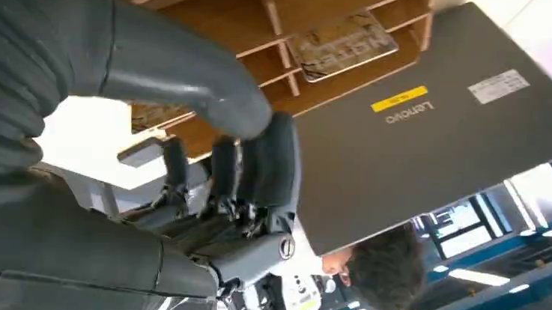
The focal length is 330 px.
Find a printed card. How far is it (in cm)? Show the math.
Location: (341, 44)
Edges: (297, 61), (383, 28)
Size in the image = sqrt((383 - 297)^2 + (61 - 28)^2) = 92 px
True size ≈ 5.6 cm
Depth = focal length * true size / size in the image = 330 * 5.6 / 92 = 20.1 cm
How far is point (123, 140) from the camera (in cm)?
49.0
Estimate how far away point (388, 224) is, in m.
0.354
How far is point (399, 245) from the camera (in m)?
0.752
